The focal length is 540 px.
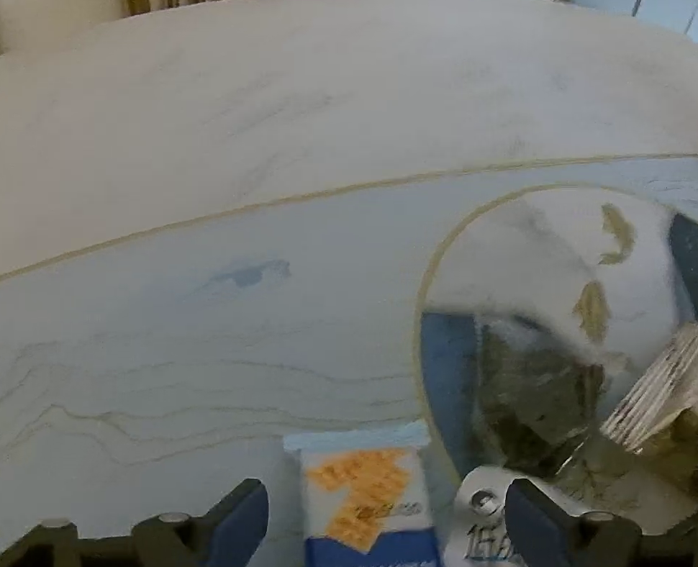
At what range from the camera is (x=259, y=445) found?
0.18 metres

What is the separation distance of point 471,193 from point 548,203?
44 mm

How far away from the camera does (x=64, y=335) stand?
21.1cm

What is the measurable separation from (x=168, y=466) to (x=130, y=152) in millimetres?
196

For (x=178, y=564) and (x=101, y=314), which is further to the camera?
(x=101, y=314)

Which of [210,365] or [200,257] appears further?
[200,257]

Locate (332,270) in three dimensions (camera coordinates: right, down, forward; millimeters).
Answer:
(-7, -6, 241)

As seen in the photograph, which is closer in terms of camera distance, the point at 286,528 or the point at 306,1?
the point at 286,528

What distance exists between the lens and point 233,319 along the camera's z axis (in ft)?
0.72

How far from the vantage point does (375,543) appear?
0.454ft

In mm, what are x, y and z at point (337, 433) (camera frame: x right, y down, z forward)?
(-4, 53, 187)

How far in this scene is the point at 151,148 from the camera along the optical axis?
296 mm

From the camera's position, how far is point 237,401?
0.644 ft

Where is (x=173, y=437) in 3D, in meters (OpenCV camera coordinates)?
(-0.065, 0.055, 0.185)

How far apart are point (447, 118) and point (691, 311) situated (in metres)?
0.19

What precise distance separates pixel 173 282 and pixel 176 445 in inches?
3.06

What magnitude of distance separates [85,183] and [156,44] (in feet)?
0.58

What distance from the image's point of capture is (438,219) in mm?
266

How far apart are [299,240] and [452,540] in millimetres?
149

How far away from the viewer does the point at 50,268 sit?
0.24 meters

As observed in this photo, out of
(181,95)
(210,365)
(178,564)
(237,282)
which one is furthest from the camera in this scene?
(181,95)

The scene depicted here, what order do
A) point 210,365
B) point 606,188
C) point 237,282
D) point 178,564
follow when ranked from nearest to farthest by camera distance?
point 178,564
point 210,365
point 237,282
point 606,188

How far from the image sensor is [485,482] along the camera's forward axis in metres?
0.17
